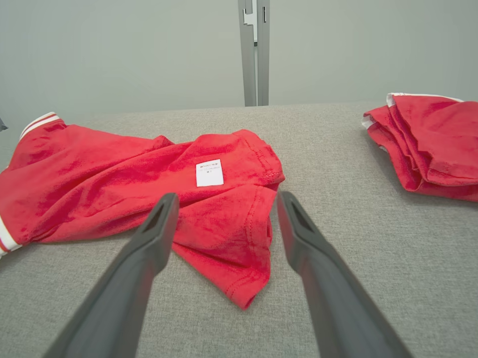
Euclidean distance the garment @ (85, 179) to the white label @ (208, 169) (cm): 14.1
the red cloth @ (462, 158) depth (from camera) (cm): 23.2
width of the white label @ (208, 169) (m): 0.026
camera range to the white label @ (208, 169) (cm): 25.0
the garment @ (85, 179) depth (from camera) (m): 0.275
